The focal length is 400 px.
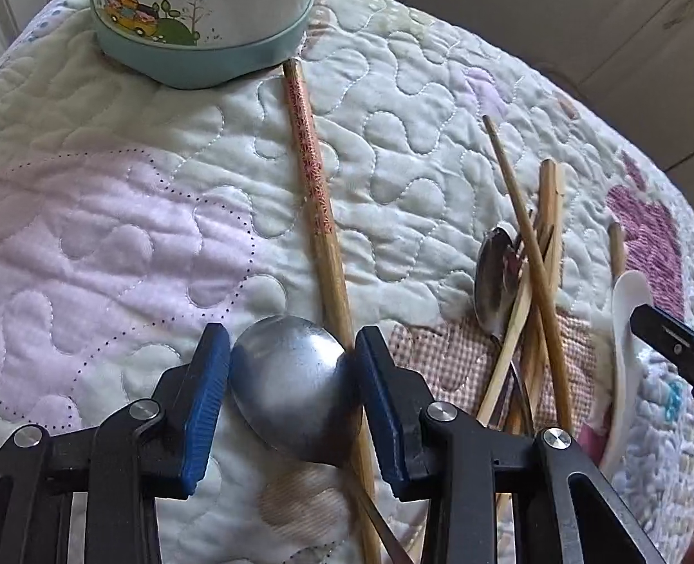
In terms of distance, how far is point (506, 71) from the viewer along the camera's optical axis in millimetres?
208

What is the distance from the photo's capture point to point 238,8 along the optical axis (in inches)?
4.41

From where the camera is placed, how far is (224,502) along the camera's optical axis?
4.41 inches

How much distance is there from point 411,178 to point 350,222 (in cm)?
3.7

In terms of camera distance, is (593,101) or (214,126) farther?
(593,101)

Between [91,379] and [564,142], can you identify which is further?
[564,142]

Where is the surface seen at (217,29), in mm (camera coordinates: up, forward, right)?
(92, 118, -45)

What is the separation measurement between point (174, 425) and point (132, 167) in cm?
9.9

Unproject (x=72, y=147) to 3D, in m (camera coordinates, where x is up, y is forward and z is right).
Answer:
(0.050, 0.119, -0.104)

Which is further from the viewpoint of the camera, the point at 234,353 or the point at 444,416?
the point at 234,353

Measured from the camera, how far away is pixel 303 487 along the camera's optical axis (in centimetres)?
12.2

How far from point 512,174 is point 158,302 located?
163 millimetres

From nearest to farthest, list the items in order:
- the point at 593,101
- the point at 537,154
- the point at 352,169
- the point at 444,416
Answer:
1. the point at 444,416
2. the point at 352,169
3. the point at 537,154
4. the point at 593,101

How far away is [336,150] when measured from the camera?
0.156 meters

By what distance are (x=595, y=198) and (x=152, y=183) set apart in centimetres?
24.9

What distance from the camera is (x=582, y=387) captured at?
17.6cm

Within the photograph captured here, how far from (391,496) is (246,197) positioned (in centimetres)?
12.2

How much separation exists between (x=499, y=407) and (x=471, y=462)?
95 millimetres

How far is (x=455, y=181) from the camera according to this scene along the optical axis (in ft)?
0.563

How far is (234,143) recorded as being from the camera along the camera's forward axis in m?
0.142

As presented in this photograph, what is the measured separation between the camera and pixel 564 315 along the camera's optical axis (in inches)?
7.16

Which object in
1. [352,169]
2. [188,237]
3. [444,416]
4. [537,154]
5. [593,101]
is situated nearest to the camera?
[444,416]

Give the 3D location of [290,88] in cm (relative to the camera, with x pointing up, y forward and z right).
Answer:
(8.3, 15.6, -2.3)
